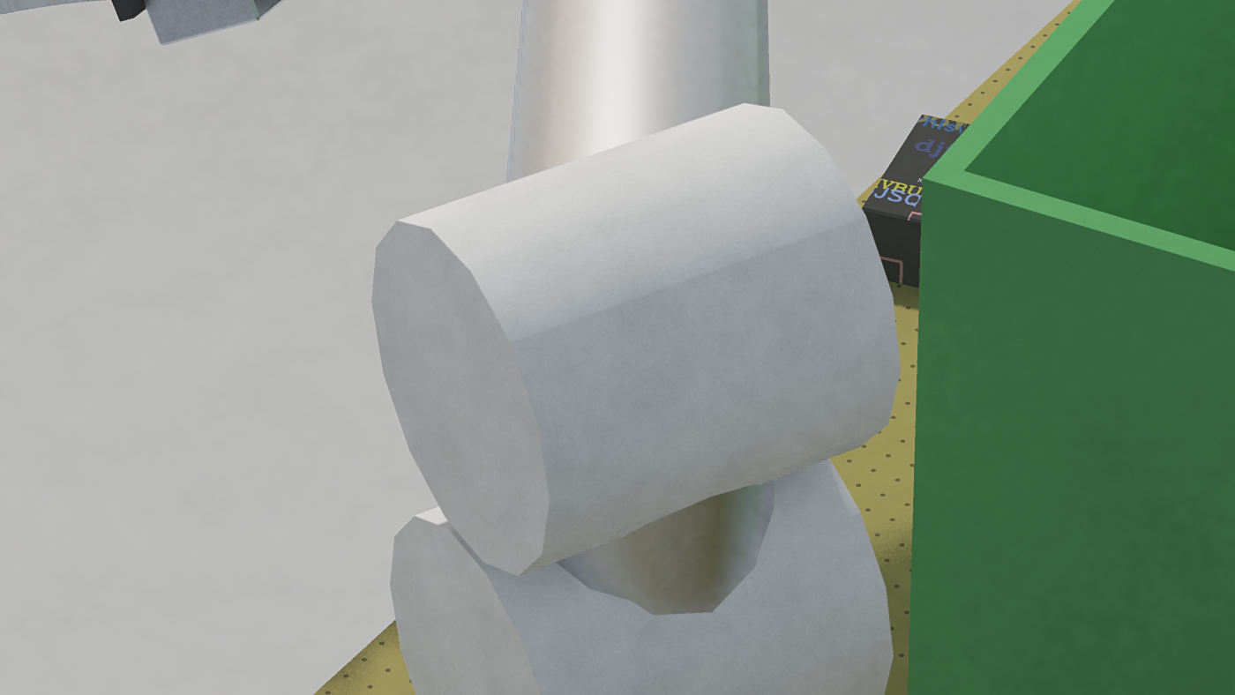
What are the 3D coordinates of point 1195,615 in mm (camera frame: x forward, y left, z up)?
(1193, -159, -74)

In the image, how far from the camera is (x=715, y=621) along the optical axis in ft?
3.436

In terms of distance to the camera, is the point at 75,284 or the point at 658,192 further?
the point at 75,284

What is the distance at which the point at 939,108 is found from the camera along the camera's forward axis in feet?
9.754

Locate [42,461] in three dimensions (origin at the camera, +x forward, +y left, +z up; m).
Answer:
(2.677, 0.355, -0.070)

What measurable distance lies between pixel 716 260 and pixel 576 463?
0.058 m

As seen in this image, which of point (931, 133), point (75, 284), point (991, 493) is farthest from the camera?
point (75, 284)

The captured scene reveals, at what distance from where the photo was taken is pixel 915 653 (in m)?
1.256

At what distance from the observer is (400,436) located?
8.829 ft

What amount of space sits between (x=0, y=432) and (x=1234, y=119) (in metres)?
1.468

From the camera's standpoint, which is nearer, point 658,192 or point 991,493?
point 658,192

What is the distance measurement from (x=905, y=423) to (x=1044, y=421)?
0.250 meters

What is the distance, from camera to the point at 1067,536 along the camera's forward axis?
1201 mm

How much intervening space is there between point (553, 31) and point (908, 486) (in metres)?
0.329

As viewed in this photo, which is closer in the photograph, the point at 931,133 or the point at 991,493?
the point at 991,493

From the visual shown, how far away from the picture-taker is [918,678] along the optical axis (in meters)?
1.261

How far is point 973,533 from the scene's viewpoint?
1219 millimetres

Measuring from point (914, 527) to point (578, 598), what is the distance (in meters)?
0.214

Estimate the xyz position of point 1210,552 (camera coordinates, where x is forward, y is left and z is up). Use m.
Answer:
(1.177, -0.161, -0.056)

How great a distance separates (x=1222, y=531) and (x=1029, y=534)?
0.061 meters

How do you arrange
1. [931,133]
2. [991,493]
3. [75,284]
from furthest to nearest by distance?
[75,284]
[931,133]
[991,493]

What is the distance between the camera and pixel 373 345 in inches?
108.95

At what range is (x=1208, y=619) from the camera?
3.907ft
